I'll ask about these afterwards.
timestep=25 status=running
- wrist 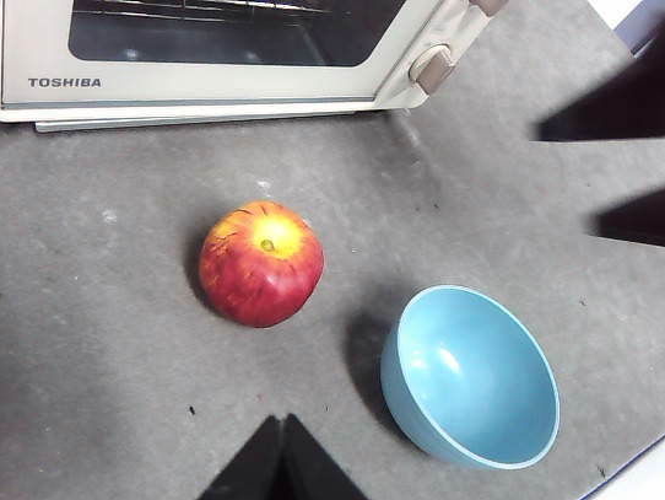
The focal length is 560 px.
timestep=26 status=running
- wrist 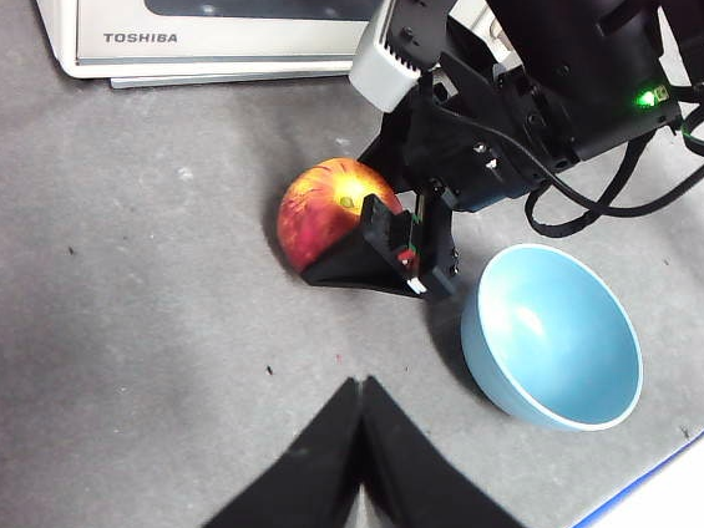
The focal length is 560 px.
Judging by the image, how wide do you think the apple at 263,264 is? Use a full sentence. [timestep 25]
A grasp on the apple at 263,264 requires a jaw opening of about 78 millimeters.
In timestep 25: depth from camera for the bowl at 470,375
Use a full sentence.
The camera depth at the bowl at 470,375 is 404 millimeters.
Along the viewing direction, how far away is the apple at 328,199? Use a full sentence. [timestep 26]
The depth of the apple at 328,199 is 317 millimeters.
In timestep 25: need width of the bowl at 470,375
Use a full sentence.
The span of the bowl at 470,375 from edge to edge is 120 millimeters.
